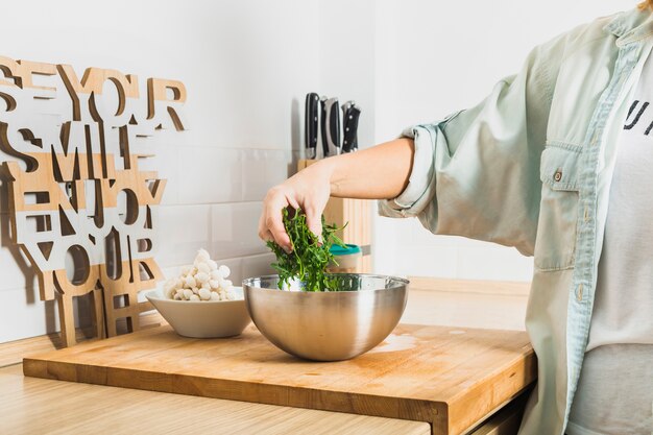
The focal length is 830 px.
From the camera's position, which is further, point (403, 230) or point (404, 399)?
point (403, 230)

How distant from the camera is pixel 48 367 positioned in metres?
1.23

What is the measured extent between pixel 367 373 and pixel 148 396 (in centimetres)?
30

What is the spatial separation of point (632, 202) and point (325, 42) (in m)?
1.19

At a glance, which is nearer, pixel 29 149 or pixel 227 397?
pixel 227 397

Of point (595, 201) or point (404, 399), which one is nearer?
point (404, 399)

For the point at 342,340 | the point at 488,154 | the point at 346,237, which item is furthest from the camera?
the point at 346,237

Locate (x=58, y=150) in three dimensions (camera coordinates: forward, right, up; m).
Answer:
(1.39, -0.45, 0.11)

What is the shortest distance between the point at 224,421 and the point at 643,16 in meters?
0.88

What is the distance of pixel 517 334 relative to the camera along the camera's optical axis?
1.42 meters

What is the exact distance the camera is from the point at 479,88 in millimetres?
2199

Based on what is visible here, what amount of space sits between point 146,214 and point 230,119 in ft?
1.36

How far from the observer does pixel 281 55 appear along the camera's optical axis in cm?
208

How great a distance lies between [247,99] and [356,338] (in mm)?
909

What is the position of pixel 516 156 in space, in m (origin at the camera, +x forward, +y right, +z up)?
(1.40, 0.32, 0.10)

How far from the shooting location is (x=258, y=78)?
6.50 ft

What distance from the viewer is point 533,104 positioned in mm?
1424

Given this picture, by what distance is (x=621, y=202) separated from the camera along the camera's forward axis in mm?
1222

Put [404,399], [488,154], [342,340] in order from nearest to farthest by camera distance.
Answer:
[404,399], [342,340], [488,154]

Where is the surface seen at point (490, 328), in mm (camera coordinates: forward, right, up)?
(1717, 338, -228)

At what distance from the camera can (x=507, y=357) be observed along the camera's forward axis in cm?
124

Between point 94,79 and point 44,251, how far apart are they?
1.03 ft

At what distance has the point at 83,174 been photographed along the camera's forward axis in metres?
1.41
